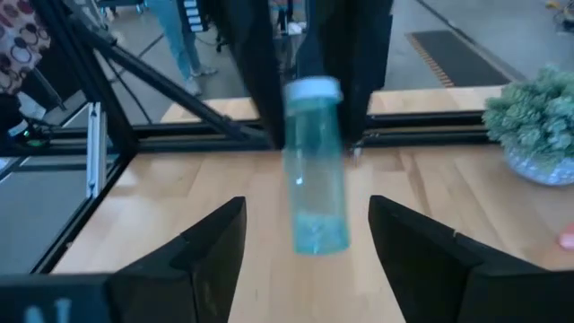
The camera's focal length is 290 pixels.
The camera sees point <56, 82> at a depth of 2.394 m.
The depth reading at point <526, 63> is 2.362 m.
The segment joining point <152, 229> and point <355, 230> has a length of 0.274 m.
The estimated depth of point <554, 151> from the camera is 0.331 m.
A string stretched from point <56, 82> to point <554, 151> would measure 3.107 m.
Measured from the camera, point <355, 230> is 0.364 m away.
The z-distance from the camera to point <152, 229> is 0.397 m.
